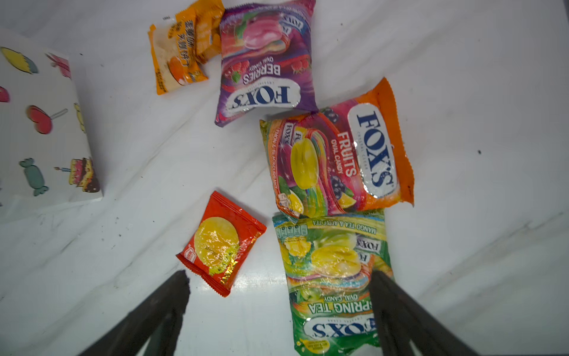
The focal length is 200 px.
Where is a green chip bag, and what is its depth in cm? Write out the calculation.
Position in the image: (332, 249)
Edge pixels: (288, 288), (392, 272)
Size in pixels = √((392 - 288)² + (288 - 272)²) = 105 px
Real size ≈ 12.0 cm
Depth = focal length · real size / size in pixels = 200 · 12.0 / 105 = 22.9 cm
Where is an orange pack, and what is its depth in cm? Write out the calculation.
Position in the image: (214, 254)
Edge pixels: (201, 276), (241, 208)
Size in pixels = √((241 - 201)² + (276 - 208)²) = 79 px
Real size ≈ 10.0 cm
Depth = focal length · real size / size in pixels = 200 · 10.0 / 79 = 25.3 cm
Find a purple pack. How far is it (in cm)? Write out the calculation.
Position in the image: (265, 32)
Edge pixels: (221, 63), (311, 62)
Size in pixels = √((311 - 221)² + (63 - 62)²) = 90 px
Real size ≈ 11.4 cm
Depth = focal length · real size / size in pixels = 200 · 11.4 / 90 = 25.3 cm
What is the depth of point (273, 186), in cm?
24.2
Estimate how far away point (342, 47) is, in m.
0.263
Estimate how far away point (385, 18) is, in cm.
25.5
